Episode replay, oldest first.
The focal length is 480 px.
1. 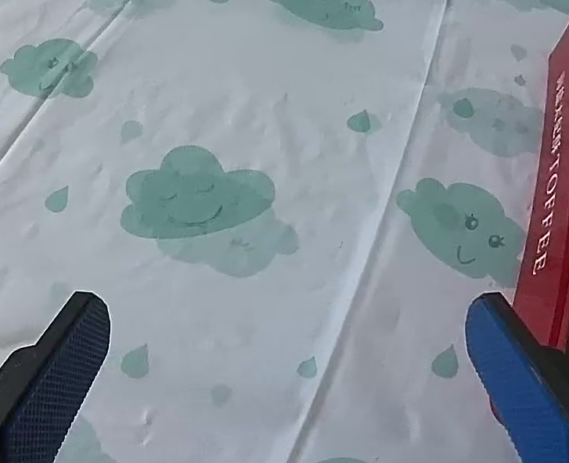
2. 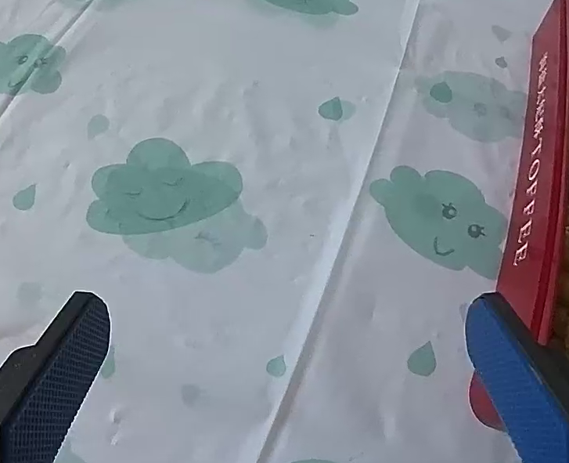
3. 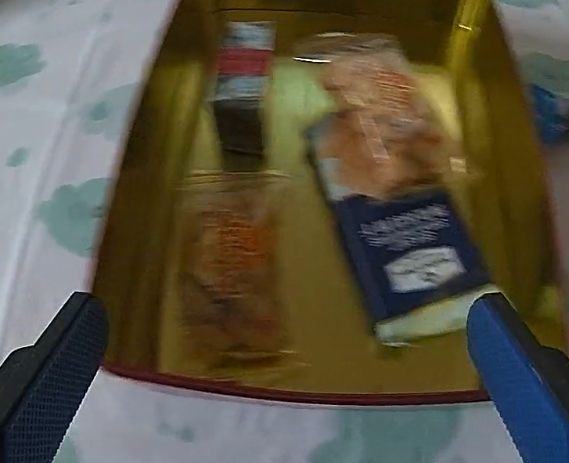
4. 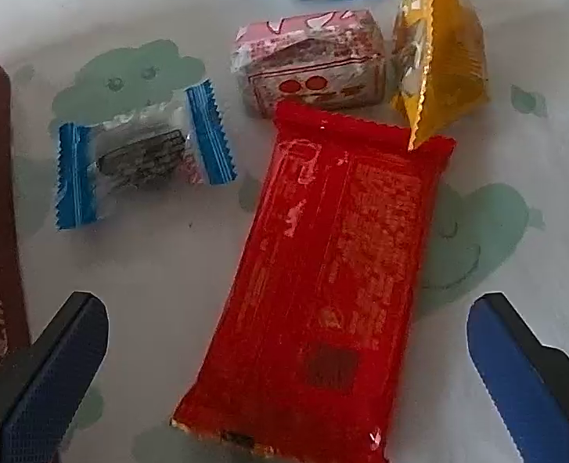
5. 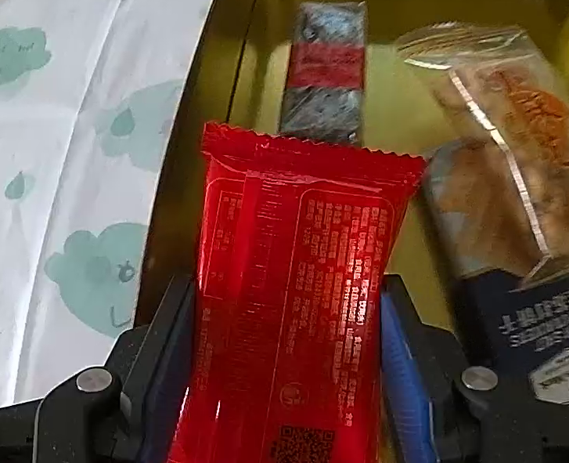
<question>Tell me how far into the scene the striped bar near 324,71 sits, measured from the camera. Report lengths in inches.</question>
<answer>6.0 inches.</answer>
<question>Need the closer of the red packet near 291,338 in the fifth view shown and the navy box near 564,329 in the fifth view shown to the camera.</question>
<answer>The red packet.</answer>
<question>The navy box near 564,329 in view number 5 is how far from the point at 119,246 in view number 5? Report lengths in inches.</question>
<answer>6.3 inches.</answer>
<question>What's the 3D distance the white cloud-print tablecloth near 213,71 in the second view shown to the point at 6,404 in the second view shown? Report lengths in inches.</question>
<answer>7.5 inches.</answer>
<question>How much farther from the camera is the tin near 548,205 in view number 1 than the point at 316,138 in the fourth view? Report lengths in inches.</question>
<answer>1.4 inches.</answer>
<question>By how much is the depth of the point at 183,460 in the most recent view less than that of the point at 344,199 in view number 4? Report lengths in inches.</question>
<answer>1.8 inches.</answer>
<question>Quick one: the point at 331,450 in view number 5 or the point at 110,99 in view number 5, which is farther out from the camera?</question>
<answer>The point at 110,99 in view number 5.</answer>
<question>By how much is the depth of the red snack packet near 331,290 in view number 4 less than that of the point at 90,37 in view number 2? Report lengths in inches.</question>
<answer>3.8 inches.</answer>
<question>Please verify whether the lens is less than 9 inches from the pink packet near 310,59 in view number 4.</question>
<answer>Yes.</answer>
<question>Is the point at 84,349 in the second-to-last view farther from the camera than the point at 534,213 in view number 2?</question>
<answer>No.</answer>
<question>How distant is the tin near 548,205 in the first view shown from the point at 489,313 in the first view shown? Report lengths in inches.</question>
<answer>4.6 inches.</answer>
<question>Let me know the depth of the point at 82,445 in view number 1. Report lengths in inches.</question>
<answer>6.4 inches.</answer>
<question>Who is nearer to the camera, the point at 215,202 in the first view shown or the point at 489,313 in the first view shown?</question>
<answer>The point at 489,313 in the first view shown.</answer>
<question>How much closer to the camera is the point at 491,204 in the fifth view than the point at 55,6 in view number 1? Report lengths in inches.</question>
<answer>4.2 inches.</answer>
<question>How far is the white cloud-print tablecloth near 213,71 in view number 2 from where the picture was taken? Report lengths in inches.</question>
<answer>8.9 inches.</answer>
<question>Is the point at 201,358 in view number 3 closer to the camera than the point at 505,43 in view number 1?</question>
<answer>Yes.</answer>
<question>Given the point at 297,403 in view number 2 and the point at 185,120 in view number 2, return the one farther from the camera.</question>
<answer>The point at 185,120 in view number 2.</answer>
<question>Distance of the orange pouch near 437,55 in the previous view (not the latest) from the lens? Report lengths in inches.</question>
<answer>5.4 inches.</answer>
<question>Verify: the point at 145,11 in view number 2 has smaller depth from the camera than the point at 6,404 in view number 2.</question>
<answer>No.</answer>
